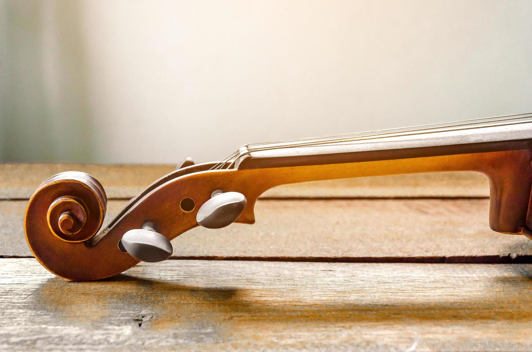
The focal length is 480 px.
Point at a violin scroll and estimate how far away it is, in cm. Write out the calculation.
Location: (68, 206)
Endpoints: (25, 217), (106, 199)
Apparent span = sqrt((106 - 25)^2 + (217 - 199)^2) = 83 px
Actual span: about 4.0 cm
Distance from the camera = focal length * actual span / apparent span = 480 * 4.0 / 83 = 23.1 cm
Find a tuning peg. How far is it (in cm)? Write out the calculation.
Location: (146, 244)
Endpoints: (122, 238), (173, 250)
Apparent span = sqrt((173 - 122)^2 + (250 - 238)^2) = 52 px
Actual span: about 2.4 cm
Distance from the camera = focal length * actual span / apparent span = 480 * 2.4 / 52 = 22.2 cm
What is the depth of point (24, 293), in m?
0.245
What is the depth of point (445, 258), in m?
0.288
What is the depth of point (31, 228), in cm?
23.9
